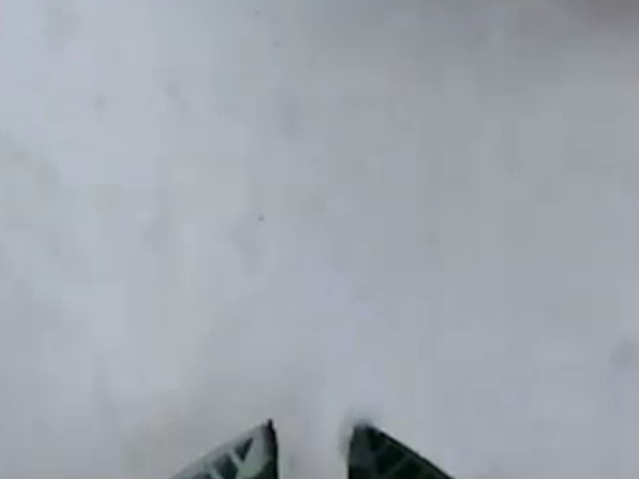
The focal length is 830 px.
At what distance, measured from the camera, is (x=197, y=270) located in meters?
0.151

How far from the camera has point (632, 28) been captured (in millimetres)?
144

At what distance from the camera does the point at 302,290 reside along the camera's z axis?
5.78 inches

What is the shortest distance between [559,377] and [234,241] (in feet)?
0.202

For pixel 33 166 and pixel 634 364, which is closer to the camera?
pixel 634 364

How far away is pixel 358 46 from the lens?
0.155m

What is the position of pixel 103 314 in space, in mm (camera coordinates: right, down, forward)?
(-40, 14, 153)

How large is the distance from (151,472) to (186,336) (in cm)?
2.5

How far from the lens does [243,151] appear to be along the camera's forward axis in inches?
6.13

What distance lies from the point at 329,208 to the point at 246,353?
3.0 centimetres

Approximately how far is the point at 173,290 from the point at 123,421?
2.5cm

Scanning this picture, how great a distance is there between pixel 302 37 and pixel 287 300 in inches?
1.96

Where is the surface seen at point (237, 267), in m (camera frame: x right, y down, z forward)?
(-0.015, 0.005, 0.150)

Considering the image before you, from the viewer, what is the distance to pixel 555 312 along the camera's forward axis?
5.37 inches

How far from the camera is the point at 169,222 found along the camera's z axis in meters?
0.155

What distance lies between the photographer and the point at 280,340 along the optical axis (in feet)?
0.477

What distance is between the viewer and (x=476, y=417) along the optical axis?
5.32 inches

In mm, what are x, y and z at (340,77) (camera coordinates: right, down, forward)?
(4, -29, 155)

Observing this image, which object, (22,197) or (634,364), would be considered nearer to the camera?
(634,364)
